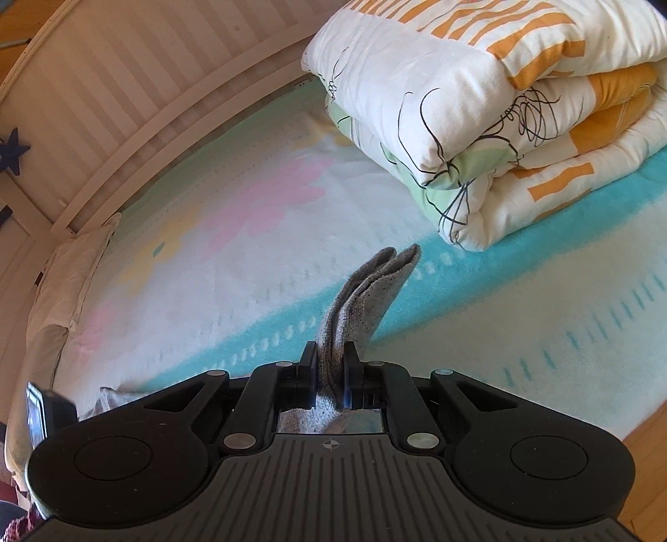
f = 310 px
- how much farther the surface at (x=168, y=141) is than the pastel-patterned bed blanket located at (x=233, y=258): 62.7 cm
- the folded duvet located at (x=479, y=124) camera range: 16.8 cm
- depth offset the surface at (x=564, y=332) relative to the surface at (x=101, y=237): -91.7 cm
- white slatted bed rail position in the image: (x=125, y=96)
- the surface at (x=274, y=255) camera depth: 44.5 cm
